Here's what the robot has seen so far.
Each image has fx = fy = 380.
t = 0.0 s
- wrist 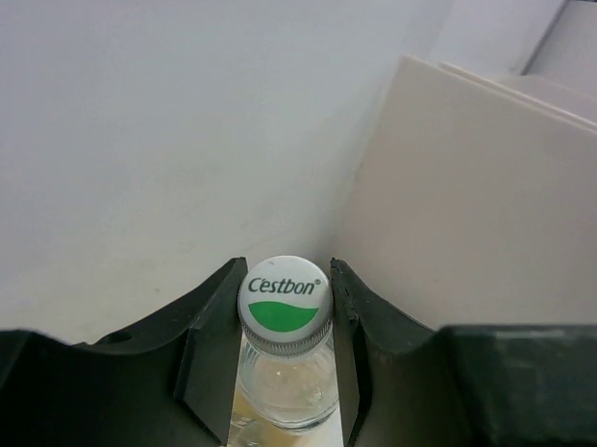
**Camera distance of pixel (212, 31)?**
427 millimetres, roughly.

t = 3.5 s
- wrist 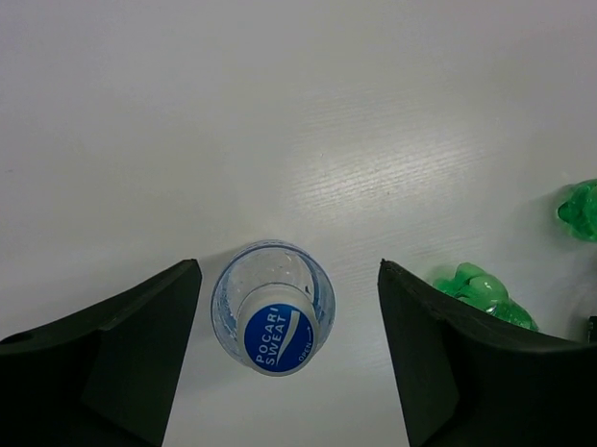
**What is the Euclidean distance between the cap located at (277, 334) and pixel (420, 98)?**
Straight line: 304 millimetres.

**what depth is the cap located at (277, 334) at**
It's about 126 millimetres away.

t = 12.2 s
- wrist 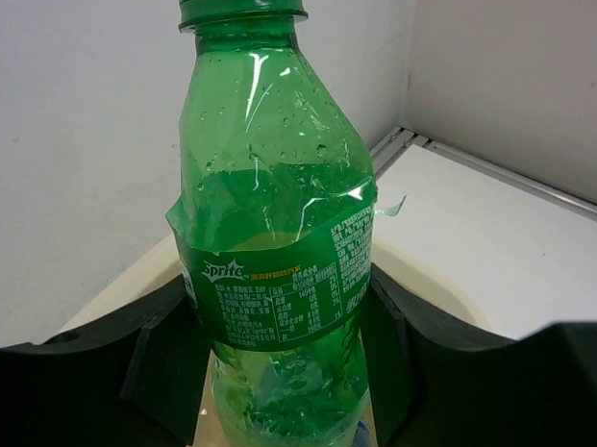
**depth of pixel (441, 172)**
636 millimetres, roughly.

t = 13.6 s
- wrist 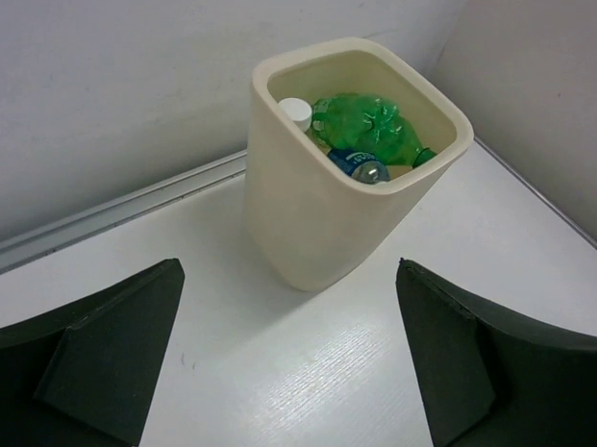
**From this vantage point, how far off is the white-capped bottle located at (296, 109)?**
411 millimetres, roughly.

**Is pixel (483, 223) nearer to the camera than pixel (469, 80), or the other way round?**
It looks like pixel (483, 223) is nearer.

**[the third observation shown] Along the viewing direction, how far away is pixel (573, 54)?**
519 millimetres.

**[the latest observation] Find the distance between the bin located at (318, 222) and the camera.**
Approximately 393 millimetres.

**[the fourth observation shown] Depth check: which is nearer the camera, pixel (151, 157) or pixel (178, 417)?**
Pixel (178, 417) is in front.

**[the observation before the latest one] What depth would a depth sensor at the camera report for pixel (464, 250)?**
It's 532 millimetres away.

